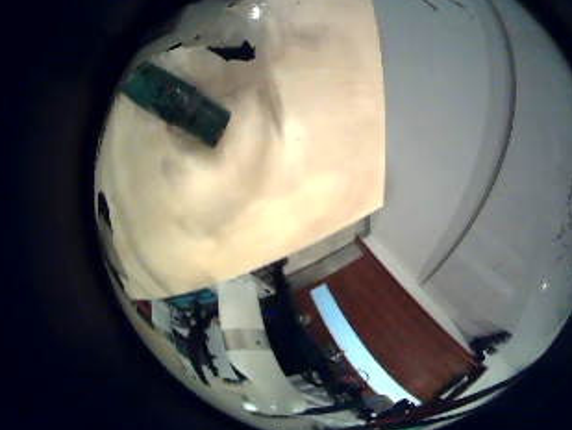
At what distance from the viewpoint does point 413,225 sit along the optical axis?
63.4cm

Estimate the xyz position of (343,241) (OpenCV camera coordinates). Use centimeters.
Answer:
(63.6, 33.1, 152.3)

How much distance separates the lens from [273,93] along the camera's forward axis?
0.107 metres

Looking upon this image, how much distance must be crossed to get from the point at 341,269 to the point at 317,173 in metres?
1.517

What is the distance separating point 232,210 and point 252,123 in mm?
102

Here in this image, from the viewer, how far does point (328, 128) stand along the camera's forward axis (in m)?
0.132

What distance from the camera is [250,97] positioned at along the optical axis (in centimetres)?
10.8

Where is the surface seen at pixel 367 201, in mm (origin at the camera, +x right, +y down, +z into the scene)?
(139, -21, 212)

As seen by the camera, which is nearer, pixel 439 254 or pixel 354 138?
pixel 354 138

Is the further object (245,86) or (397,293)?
(397,293)

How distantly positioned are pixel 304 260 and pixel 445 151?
155.4 cm

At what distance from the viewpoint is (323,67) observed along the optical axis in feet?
0.294

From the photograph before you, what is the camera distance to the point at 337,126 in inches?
5.17

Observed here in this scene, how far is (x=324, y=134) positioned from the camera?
136 millimetres

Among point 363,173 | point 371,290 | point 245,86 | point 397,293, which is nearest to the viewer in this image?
point 245,86

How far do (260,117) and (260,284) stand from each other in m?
0.360

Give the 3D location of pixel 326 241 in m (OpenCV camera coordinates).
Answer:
(0.413, 0.294, 1.448)

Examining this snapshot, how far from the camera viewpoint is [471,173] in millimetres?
172

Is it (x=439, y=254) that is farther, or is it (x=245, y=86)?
(x=439, y=254)

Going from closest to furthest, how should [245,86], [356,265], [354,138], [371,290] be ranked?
1. [245,86]
2. [354,138]
3. [371,290]
4. [356,265]

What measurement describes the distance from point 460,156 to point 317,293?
62.65 inches

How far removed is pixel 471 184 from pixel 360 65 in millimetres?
604

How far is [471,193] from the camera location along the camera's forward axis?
0.651 feet
